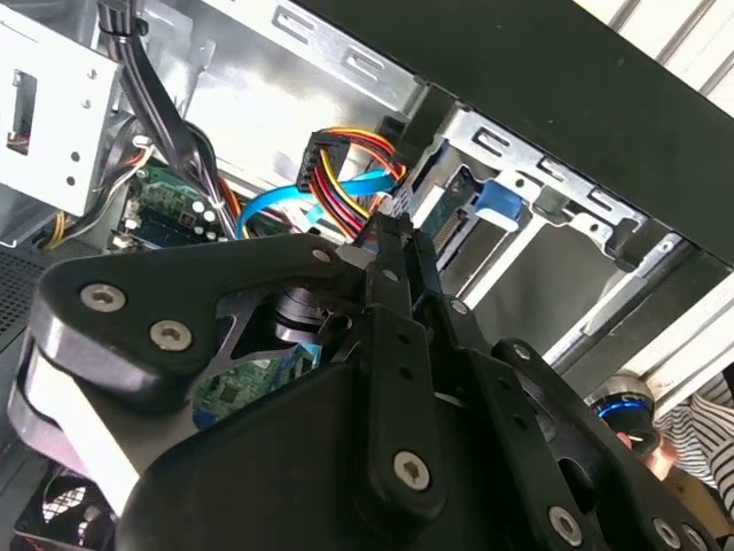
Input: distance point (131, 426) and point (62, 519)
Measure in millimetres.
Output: 358 mm
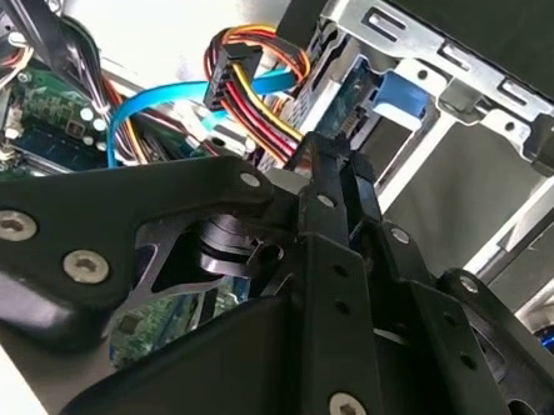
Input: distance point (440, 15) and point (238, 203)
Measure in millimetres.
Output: 76 mm
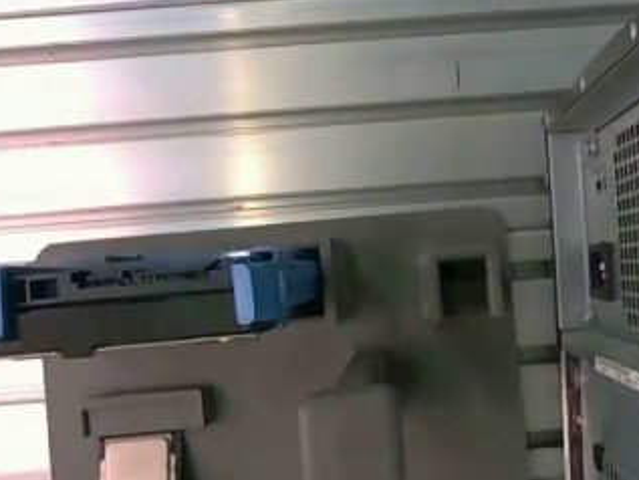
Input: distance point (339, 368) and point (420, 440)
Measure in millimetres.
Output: 50 mm
